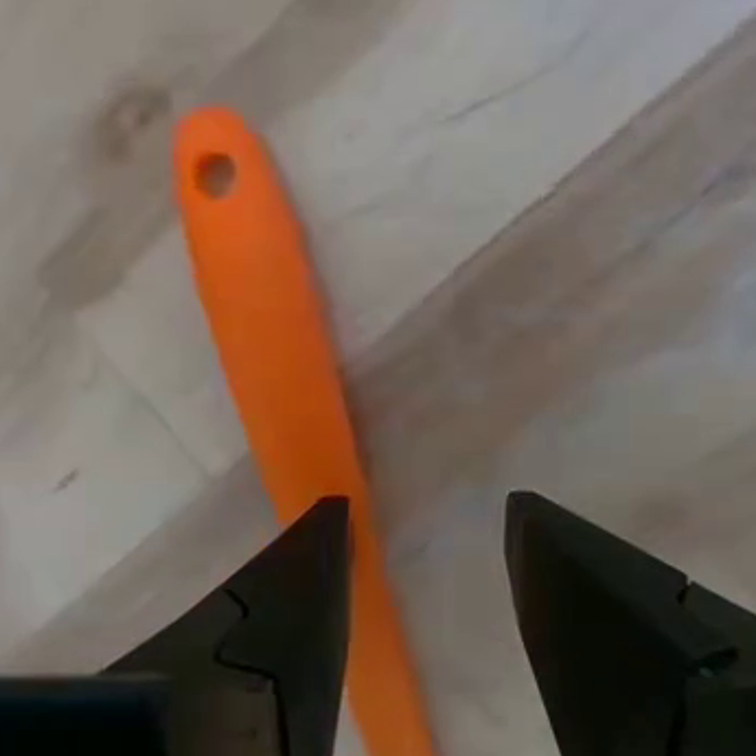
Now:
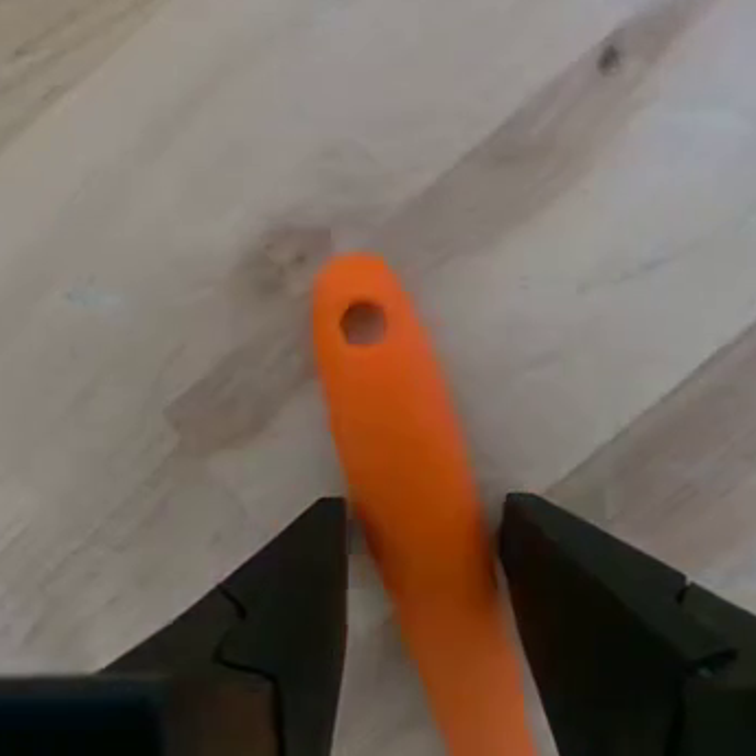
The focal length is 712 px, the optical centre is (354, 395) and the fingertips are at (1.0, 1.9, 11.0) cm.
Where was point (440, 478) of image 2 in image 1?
[298, 327]
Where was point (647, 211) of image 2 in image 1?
[471, 49]
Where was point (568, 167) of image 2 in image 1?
[390, 10]
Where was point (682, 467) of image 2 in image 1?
[513, 311]
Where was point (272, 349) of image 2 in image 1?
[122, 208]
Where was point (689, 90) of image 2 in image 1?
out of view
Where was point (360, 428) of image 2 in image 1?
[222, 279]
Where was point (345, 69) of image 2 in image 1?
out of view
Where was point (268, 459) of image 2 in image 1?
[127, 310]
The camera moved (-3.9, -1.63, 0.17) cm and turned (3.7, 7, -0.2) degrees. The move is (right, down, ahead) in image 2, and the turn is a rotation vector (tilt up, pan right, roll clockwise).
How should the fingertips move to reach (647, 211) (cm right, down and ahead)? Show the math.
In image 1: (471, 49)
Lens distortion: small
With the camera's turn undone = (471, 49) rotated by (-3.7, -7, 0.2) degrees = (382, 108)
Disparity in x = 382 - 647 = -265 px
Pixels from centre = 382 - 354 = 28 px
Depth = (focal length · move right - pixels from centre · move ahead) / disparity = (712 · (-3.9) - 28 · 0.17) / (-265) = (-2776.8 - 4.76) / (-265) = -2781.56 / (-265) = 10.5 cm
Right of the camera = (x - centre x) · depth / focal length = (647 - 354) · 10.5 / 712 = 4.3 cm
Down from the camera = (y - centre y) · depth / focal length = (211 - 395) · 10.5 / 712 = -2.7 cm
From the fingertips = (right, down, depth) - fingertips = (4.3, -2.7, 10.5) - (1.0, 1.9, 11.0) = (3.3, -4.6, -0.5) cm
Would closing now pinch that exact spot? no
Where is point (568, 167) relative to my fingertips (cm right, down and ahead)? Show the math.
In image 1: (390, 10)
Lens distortion: small
With the camera's turn undone = (390, 10) rotated by (-3.7, -7, 0.2) degrees = (304, 67)
Disparity in x = 304 - 568 = -264 px
Pixels from centre = 304 - 354 = -50 px
Depth = (focal length · move right - pixels from centre · move ahead) / disparity = (712 · (-3.9) - (-50) · 0.17) / (-264) = (-2776.8 - (-8.5)) / (-264) = -2768.3 / (-264) = 10.5 cm
Right of the camera = (x - centre x) · depth / focal length = (568 - 354) · 10.5 / 712 = 3.2 cm
Down from the camera = (y - centre y) · depth / focal length = (167 - 395) · 10.5 / 712 = -3.4 cm
From the fingertips = (right, down, depth) - fingertips = (3.2, -3.4, 10.5) - (1.0, 1.9, 11.0) = (2.2, -5.3, -0.5) cm
Would closing now pinch that exact spot? no
